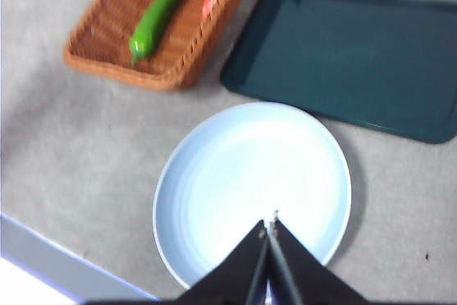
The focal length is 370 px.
1. Suppose the picture is rotated 360 degrees. Which side of the gripper would the pepper seen at (144, 39) then be on, left or right?
left
2. If the gripper visits the pepper seen at (144, 39) and then comes home, is the homeward part of the trip rightward as seen from the wrist camera?
yes
